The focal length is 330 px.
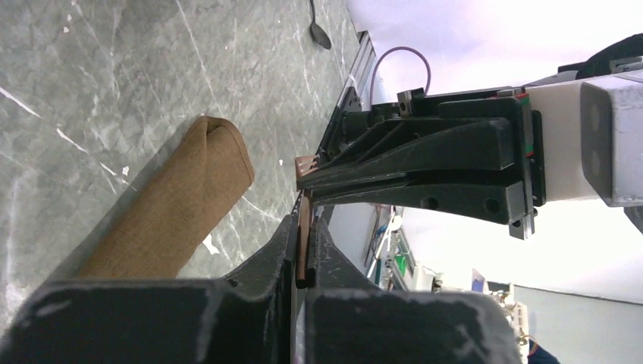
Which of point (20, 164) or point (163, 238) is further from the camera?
point (163, 238)

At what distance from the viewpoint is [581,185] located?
0.156m

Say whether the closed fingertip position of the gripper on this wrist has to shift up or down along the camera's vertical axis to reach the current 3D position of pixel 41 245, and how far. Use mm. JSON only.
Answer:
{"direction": "down", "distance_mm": 30}

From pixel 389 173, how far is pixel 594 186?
9.1 centimetres

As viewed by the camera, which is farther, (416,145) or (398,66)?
(398,66)

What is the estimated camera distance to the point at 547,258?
178.0cm

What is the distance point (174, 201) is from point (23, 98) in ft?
0.446

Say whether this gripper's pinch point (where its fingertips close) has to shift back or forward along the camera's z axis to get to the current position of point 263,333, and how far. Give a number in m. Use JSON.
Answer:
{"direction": "back", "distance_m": 0.099}

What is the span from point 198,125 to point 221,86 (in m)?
0.074

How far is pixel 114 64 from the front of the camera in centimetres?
29.3

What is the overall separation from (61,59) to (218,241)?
24.0 centimetres

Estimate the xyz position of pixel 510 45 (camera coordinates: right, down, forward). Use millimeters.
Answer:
(426, -311, 726)

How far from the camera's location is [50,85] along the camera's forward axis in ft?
0.826

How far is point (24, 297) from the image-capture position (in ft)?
0.789

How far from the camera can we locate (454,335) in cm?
3.1

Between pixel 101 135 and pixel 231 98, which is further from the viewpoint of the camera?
pixel 231 98

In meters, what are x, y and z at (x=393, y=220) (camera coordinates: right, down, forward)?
(0.217, 0.107, 0.970)

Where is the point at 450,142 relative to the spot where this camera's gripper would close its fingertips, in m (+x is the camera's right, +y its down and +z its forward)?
(0.071, -0.038, 0.014)

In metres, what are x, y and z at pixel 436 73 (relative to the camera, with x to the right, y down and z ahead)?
(0.301, -0.288, 0.846)

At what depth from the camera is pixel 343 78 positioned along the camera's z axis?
27.80 inches

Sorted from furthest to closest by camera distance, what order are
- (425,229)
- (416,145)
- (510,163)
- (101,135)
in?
1. (425,229)
2. (101,135)
3. (416,145)
4. (510,163)

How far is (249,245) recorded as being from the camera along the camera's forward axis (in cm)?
45.7

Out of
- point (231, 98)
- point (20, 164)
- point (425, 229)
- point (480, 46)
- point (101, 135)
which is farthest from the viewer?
point (425, 229)

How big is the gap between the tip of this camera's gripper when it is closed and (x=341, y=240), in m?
0.569

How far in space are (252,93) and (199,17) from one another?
11.4cm

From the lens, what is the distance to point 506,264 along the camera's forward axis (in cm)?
200.6

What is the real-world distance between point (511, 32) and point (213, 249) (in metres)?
0.747
